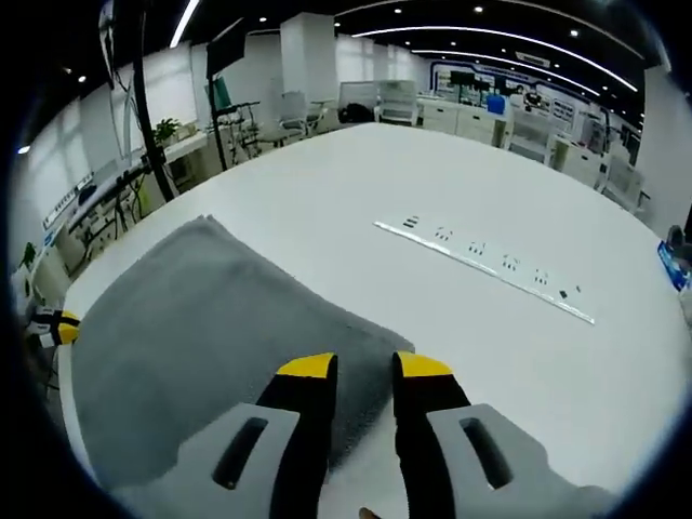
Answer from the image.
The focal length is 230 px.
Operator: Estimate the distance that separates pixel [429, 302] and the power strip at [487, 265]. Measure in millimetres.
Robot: The segment joining pixel [429, 302] and the power strip at [487, 265] has a length of 84 mm.
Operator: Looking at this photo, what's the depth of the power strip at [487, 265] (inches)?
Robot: The camera is separated from the power strip at [487, 265] by 8.4 in.
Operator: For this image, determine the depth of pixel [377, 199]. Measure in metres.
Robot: Seen from the camera, pixel [377, 199] lies at a depth of 0.319 m.
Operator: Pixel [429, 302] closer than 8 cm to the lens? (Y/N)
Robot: N
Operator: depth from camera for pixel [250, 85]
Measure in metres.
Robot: Pixel [250, 85] has a depth from the camera of 3.164 m.
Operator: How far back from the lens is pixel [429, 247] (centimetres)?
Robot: In camera coordinates, pixel [429, 247] has a depth of 23.7 cm.
